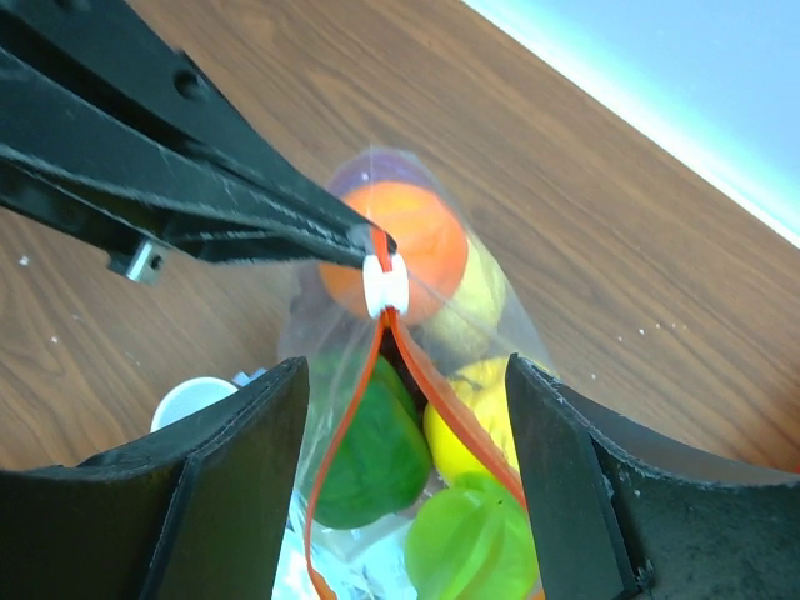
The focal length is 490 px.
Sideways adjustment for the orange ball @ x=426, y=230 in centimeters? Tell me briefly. 0.9 centimeters to the right.
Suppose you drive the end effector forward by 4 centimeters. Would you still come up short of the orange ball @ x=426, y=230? yes
